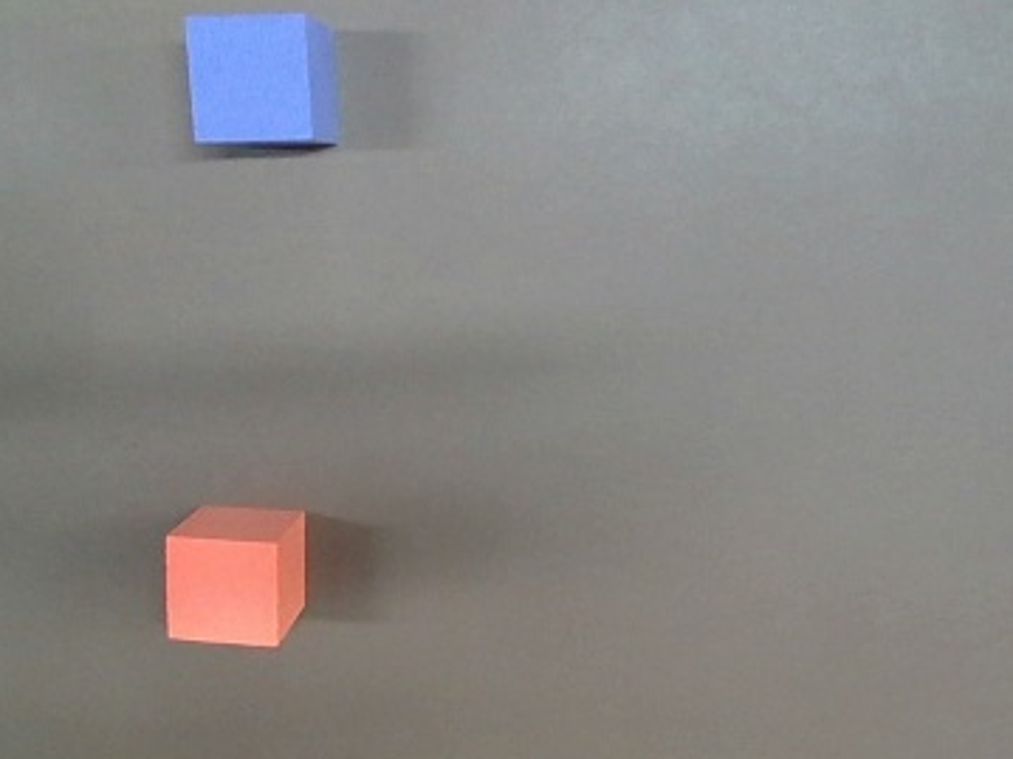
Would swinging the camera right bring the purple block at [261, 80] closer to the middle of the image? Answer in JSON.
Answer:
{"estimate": "no"}
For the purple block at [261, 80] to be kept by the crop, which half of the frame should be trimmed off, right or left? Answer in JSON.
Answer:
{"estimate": "right"}
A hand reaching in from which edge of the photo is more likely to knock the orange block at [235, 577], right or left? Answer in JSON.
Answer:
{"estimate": "left"}
